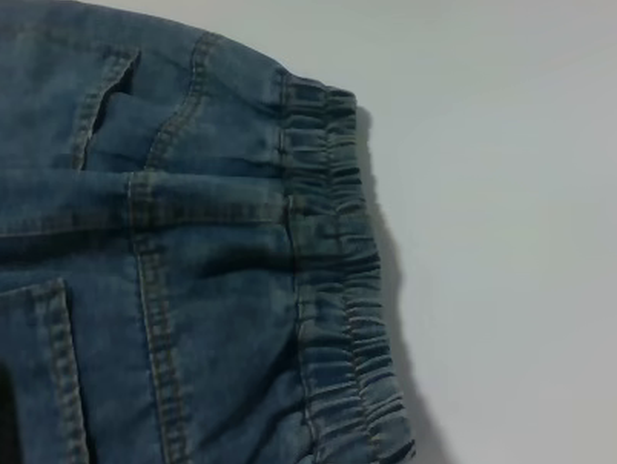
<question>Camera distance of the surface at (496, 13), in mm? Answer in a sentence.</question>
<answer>The surface at (496, 13) has a depth from the camera of 590 mm.</answer>
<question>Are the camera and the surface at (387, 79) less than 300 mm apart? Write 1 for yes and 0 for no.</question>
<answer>0</answer>
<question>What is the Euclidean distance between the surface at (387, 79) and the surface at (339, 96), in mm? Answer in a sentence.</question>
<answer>The estimated distance from the surface at (339, 96) to the surface at (387, 79) is 48 mm.</answer>
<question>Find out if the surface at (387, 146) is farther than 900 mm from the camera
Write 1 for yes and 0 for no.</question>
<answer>0</answer>
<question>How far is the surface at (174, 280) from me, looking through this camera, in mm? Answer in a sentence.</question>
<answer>The distance from the camera to the surface at (174, 280) comes out to 427 mm.</answer>
